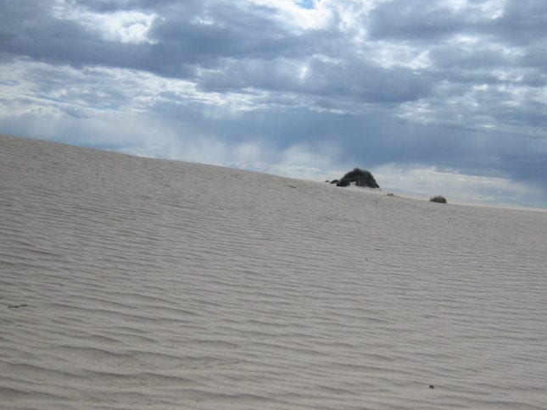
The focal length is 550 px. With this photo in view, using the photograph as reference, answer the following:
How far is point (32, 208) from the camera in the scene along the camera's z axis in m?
9.12

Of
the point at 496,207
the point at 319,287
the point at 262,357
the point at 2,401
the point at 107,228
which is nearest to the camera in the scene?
the point at 2,401

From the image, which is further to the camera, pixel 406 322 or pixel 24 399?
pixel 406 322

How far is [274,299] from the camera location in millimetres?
5949

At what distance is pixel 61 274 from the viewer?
6.05 m

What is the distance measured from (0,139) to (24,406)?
1646cm

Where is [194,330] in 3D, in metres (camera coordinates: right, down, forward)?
(-0.68, 1.09, 4.77)

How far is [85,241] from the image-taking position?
7.57 metres

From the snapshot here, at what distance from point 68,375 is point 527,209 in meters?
29.5

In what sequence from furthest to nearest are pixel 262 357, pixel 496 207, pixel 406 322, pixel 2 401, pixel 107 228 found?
pixel 496 207, pixel 107 228, pixel 406 322, pixel 262 357, pixel 2 401

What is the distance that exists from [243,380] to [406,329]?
2.11 metres

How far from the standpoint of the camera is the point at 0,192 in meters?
9.97

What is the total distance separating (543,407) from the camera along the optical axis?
12.3 ft

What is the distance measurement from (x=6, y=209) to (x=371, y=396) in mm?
7043

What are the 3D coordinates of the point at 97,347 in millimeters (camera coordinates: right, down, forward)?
(-1333, 1097, 4254)

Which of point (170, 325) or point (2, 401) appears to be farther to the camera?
point (170, 325)

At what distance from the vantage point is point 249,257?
784 centimetres

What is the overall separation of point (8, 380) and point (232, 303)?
7.86 ft

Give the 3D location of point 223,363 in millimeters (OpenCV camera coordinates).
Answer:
(-376, 1207, 4144)

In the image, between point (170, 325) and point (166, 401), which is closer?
point (166, 401)

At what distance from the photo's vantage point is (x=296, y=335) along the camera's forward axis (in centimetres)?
490

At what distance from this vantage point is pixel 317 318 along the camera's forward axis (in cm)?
544

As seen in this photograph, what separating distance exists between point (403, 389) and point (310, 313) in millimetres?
1785
